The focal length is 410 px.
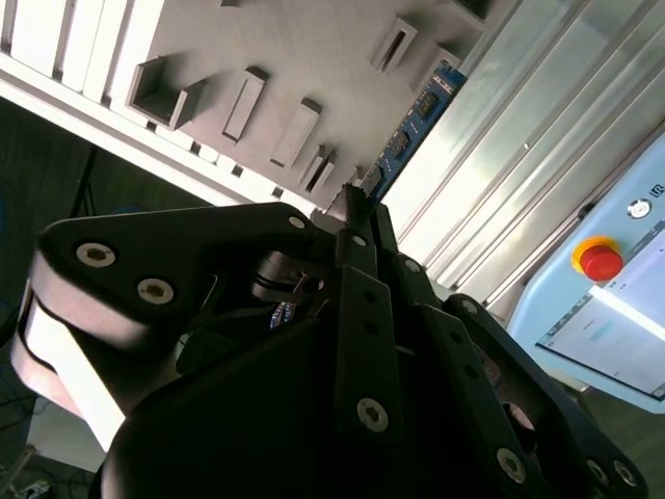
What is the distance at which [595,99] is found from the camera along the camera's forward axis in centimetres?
31.5

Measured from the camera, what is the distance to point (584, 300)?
37.5cm

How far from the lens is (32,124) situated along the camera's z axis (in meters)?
1.20

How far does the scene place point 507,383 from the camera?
0.11 meters

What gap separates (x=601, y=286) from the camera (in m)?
0.37

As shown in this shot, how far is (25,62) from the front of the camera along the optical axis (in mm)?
325

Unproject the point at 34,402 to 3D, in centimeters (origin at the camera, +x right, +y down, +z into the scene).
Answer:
(-119.6, 63.2, 164.2)

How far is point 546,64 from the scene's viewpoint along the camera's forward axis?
12.00 inches

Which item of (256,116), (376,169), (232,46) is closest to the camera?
(376,169)

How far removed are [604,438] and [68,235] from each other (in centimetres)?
12.2

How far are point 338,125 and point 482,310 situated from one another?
0.776 feet

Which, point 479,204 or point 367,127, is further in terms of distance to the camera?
point 479,204

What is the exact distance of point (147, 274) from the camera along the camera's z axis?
0.08 metres

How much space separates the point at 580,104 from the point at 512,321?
20.0cm

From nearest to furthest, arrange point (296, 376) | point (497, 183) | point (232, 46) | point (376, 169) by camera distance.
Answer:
1. point (296, 376)
2. point (376, 169)
3. point (232, 46)
4. point (497, 183)

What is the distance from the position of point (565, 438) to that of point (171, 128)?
297 millimetres

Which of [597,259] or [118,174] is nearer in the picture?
[597,259]

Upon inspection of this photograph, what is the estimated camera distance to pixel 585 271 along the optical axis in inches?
13.33

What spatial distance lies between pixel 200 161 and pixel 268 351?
1.033ft

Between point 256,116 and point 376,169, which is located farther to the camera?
point 256,116

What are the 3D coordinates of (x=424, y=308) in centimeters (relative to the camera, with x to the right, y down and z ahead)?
(2.4, 1.6, 10.5)

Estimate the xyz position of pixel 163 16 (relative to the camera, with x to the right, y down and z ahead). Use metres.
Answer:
(-0.121, -0.167, 0.295)

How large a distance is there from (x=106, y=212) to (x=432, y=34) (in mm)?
1310
